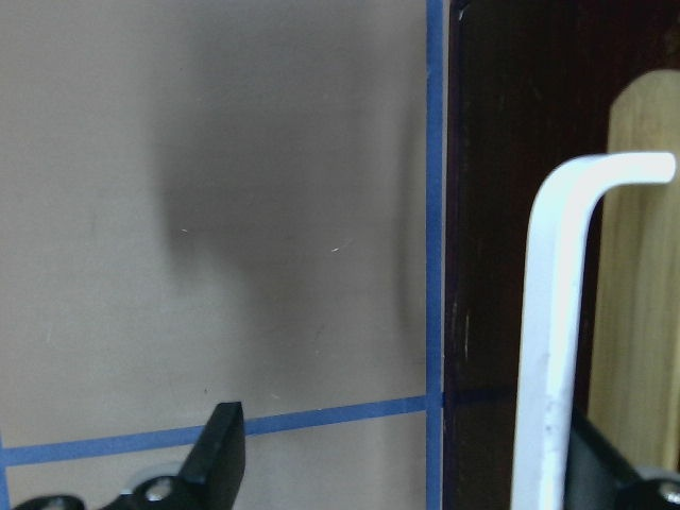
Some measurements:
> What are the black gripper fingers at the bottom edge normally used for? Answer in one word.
Grasping
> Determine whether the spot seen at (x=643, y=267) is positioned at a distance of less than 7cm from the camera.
No
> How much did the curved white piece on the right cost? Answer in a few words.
Can't tell from the photo
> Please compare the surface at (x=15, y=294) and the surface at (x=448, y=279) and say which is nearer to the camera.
The surface at (x=15, y=294)
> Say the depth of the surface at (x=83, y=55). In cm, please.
23cm
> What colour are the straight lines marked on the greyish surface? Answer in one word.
Blue
